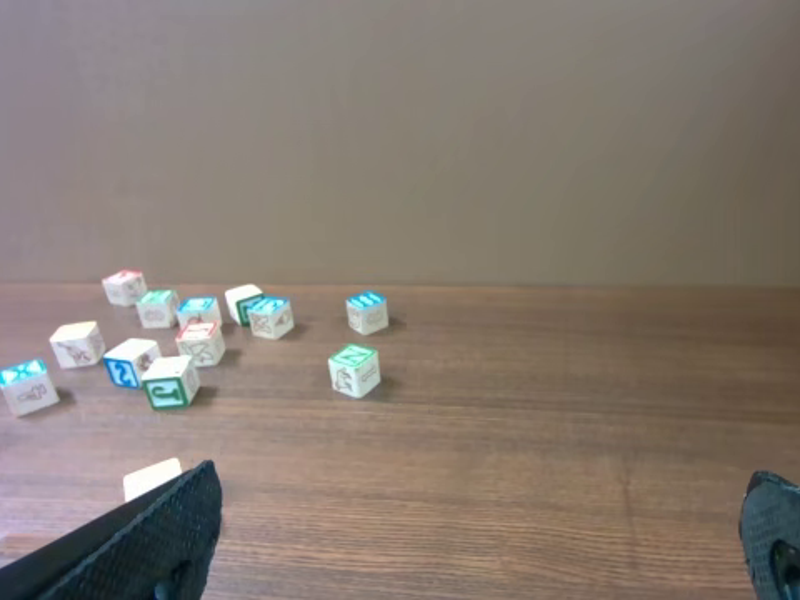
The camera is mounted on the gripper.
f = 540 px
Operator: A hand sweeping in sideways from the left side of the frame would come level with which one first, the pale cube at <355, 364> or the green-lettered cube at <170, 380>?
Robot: the green-lettered cube
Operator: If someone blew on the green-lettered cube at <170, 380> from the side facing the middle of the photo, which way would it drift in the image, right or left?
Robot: left
